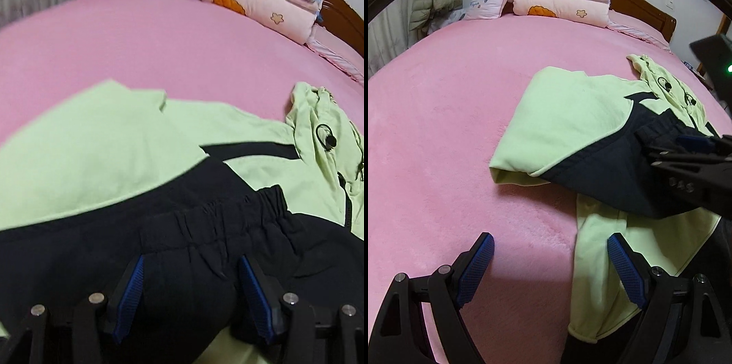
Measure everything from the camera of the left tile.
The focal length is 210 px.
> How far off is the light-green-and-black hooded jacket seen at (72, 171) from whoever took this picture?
5.5 in
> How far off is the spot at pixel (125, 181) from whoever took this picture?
5.8 in
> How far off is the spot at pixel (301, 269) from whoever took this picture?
5.6 in
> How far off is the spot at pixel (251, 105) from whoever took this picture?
11.0 in
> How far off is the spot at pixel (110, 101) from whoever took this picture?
7.4 in
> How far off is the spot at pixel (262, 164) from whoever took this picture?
7.8 in
